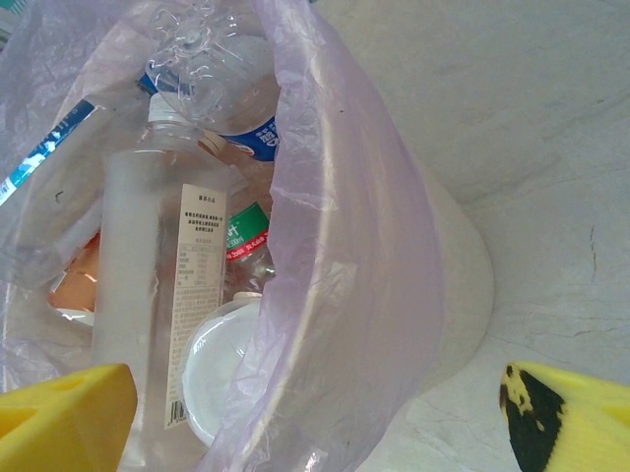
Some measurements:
how far is the blue-labelled bottle at column 212, row 98 off the gripper centerline, left or right?
a) right 4.7 centimeters b) left 4.7 centimeters

b) left 4.7 centimeters

Tool tip moves 26 centimeters along its heading. Still short of the blue-labelled bottle at column 212, row 98 afterwards?
a) Yes b) No

b) No

need the TCP aimed at the blue-labelled bottle at column 212, row 98, camera frame up or down?
a) up b) down

a) up

